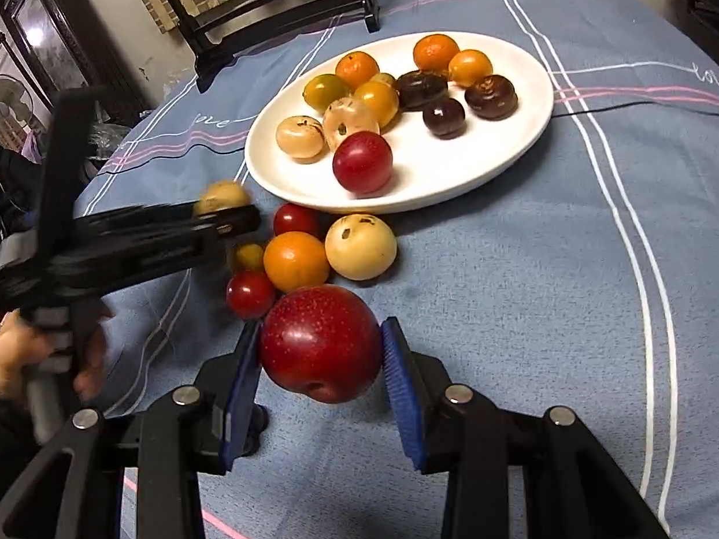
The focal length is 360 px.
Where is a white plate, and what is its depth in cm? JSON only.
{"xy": [433, 171], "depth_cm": 22.9}
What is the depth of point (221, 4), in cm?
114.8
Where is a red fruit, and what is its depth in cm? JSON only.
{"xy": [321, 349], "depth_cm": 10.4}
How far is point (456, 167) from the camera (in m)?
0.222
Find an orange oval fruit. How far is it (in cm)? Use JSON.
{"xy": [295, 255], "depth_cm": 19.6}
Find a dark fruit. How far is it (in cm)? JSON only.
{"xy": [445, 119], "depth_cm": 23.3}
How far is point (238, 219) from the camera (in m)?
0.220
